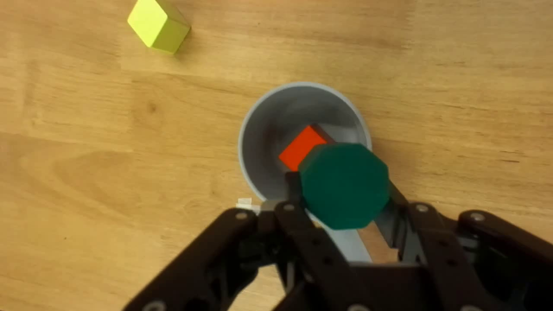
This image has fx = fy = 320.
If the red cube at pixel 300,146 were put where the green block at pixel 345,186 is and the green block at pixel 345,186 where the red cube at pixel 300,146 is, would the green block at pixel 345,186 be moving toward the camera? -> no
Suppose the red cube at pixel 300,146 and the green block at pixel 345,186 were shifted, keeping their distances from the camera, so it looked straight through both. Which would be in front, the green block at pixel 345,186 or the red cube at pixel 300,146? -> the green block
